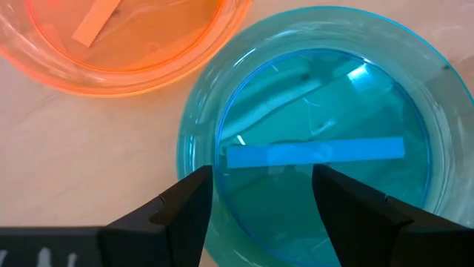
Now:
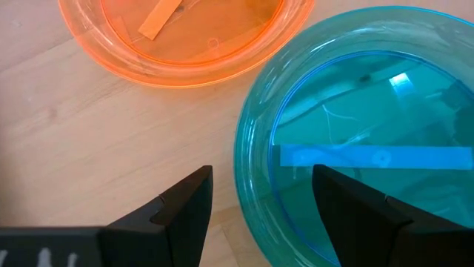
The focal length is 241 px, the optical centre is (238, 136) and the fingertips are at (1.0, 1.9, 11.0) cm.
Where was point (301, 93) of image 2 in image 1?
[246, 94]
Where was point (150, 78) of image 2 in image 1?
[87, 87]
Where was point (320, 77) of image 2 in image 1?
[263, 77]
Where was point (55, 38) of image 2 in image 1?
out of view
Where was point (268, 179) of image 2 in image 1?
[214, 182]
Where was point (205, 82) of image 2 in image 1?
[146, 89]
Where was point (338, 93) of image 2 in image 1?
[281, 92]
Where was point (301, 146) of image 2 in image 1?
[247, 147]
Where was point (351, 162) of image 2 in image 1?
[297, 159]
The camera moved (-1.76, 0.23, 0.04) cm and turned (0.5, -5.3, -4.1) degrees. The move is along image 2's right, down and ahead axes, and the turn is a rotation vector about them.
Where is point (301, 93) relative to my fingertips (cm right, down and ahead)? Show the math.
Match in image 1: (246, 94)
Lens distortion: small
Corrected for the turn = (246, 94) rotated by (-0.5, 5.3, 4.1) degrees = (271, 97)
Parallax in x = 271 - 301 = -30 px
Pixels from centre = 271 - 238 = 33 px
Depth = (focal length * move right - pixels from centre * move ahead) / parallax = (241 * (-1.76) - 33 * 0.04) / (-30) = (-424.16 - 1.32) / (-30) = -425.48 / (-30) = 14.2 cm
Right of the camera = (x - centre x) * depth / focal length = (301 - 238) * 14.2 / 241 = 3.7 cm
Down from the camera = (y - centre y) * depth / focal length = (93 - 136) * 14.2 / 241 = -2.5 cm
From the fingertips = (right, down, depth) - fingertips = (3.7, -2.5, 14.2) - (1.0, 1.9, 11.0) = (2.7, -4.4, 3.2) cm
Between the fingers? no
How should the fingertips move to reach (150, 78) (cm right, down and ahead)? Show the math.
Match in image 1: (87, 87)
Lens distortion: small
Corrected for the turn = (87, 87) rotated by (-0.5, 5.3, 4.1) degrees = (120, 82)
Parallax in x = 120 - 150 = -30 px
Pixels from centre = 120 - 238 = -118 px
Depth = (focal length * move right - pixels from centre * move ahead) / parallax = (241 * (-1.76) - (-118) * 0.04) / (-30) = (-424.16 - (-4.72)) / (-30) = -419.44 / (-30) = 14.0 cm
Right of the camera = (x - centre x) * depth / focal length = (150 - 238) * 14.0 / 241 = -5.1 cm
Down from the camera = (y - centre y) * depth / focal length = (78 - 136) * 14.0 / 241 = -3.4 cm
From the fingertips = (right, down, depth) - fingertips = (-5.1, -3.4, 14.0) - (1.0, 1.9, 11.0) = (-6.1, -5.3, 3.0) cm
Between the fingers? no
